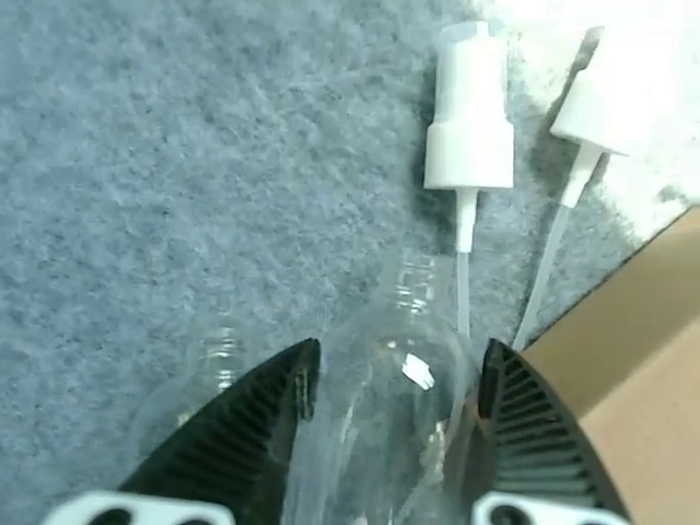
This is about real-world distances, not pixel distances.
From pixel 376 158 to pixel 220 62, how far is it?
0.163 feet

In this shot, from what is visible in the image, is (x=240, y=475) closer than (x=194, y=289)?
Yes

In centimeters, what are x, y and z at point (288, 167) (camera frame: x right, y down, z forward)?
(-2.1, -2.7, 13.9)

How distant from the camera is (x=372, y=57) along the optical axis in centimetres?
13.6

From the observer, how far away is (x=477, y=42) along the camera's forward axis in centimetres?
12.0

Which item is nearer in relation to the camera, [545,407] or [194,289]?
[545,407]

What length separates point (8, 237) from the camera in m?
0.139

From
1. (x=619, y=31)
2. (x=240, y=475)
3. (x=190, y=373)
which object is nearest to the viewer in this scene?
(x=240, y=475)

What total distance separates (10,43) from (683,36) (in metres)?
0.186

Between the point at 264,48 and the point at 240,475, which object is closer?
the point at 240,475

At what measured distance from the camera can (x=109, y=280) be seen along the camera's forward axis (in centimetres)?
14.1

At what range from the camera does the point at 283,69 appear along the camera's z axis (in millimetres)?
136

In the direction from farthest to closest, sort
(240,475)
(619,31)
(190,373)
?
1. (190,373)
2. (619,31)
3. (240,475)

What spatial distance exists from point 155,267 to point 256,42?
69 mm

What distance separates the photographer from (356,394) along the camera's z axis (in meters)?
0.141

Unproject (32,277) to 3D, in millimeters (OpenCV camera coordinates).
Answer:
(-94, 4, 140)

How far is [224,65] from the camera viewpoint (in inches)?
5.32

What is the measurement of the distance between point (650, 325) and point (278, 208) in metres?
0.098

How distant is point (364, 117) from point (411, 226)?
0.033 metres

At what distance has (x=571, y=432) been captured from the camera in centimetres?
9.1

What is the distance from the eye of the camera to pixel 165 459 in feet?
0.276

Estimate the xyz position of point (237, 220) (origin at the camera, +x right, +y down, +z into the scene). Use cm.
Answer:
(-3.5, -1.2, 14.0)

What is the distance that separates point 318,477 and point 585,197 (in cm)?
11.0
